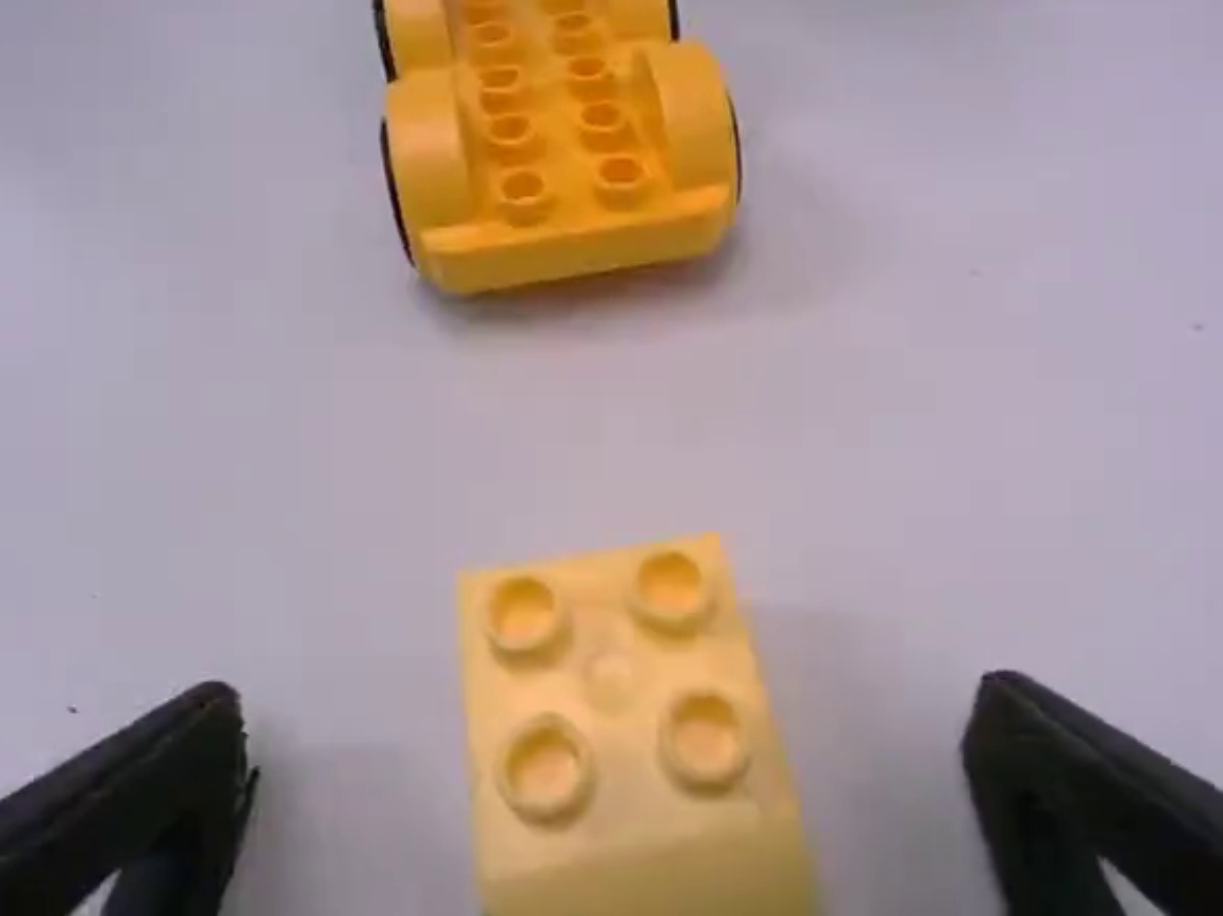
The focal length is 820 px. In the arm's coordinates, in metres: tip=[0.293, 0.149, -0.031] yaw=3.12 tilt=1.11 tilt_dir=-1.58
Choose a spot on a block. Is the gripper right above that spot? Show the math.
Block: at (632, 781)
Spot straight below the gripper: (610, 724)
Error right in the picture ≈ 0.003 m
Error up in the picture ≈ -0.009 m
Picture right, in the arm's axes = (cos(yaw), sin(yaw)) = (cos(3.12), sin(3.12)) = (-1.000, 0.022)
Picture up, in the arm's axes = (-sin(yaw), cos(yaw)) = (-0.022, -1.000)
Move = error right × picture right + error up × picture up = 0.003 × (-1.000, 0.022) + (-0.009) × (-0.022, -1.000) = (-0.003, 0.009) m
New position = tip + move = (0.293, 0.149) + (-0.003, 0.009) = (0.290, 0.158) m
Length of the move = √((-0.003)² + 0.009²) = 0.009 m
Lined up (within 0.02 m)? 0.009 < 0.02, so yes
